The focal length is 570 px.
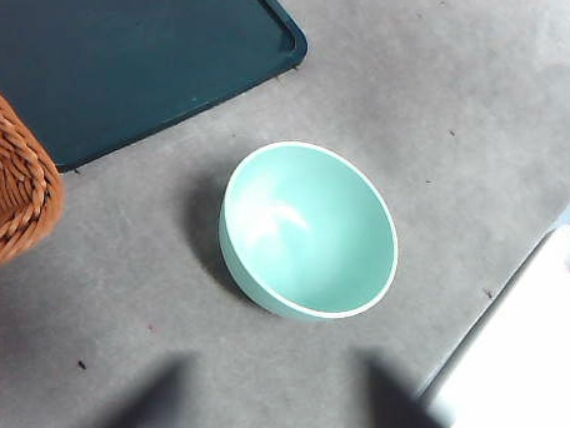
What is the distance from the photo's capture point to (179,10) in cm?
45.8

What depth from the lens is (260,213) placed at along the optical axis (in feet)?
1.343

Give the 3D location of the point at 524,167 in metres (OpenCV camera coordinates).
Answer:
(0.238, -0.046, 0.572)

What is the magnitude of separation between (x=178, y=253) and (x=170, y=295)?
30mm

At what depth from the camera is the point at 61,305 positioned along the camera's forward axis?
0.318 meters

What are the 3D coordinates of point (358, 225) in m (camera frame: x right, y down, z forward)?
(0.052, 0.009, 0.406)

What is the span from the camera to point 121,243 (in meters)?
0.351

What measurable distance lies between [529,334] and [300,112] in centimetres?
26.1

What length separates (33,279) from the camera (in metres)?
0.318

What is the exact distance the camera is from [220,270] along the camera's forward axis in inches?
14.68

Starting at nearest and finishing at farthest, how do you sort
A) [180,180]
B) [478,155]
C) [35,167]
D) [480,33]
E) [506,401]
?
[35,167] < [180,180] < [506,401] < [478,155] < [480,33]

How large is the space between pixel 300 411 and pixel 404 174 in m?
0.230

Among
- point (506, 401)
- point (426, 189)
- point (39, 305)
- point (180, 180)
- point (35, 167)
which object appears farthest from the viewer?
point (426, 189)

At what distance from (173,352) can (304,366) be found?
0.088 metres

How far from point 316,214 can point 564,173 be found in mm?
324

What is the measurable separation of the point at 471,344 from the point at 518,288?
8.1 centimetres

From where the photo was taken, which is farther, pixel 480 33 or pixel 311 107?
pixel 480 33

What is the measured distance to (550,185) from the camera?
1.888ft

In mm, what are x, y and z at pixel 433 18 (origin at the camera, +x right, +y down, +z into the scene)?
(159, -211, 622)

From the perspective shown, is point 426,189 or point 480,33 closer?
point 426,189

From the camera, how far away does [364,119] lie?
0.501 meters

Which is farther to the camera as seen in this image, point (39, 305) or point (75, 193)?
point (75, 193)

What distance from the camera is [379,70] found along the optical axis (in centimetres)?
54.1
